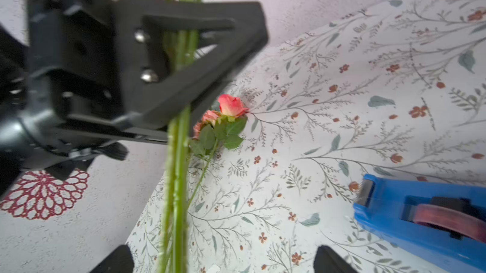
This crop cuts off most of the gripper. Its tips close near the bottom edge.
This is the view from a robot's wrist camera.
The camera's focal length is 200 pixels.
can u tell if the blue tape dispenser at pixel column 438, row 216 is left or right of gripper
right
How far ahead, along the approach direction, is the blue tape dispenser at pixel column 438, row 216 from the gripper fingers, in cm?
4.8
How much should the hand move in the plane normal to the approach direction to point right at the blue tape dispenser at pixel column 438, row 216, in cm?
right 15.6, down 2.3
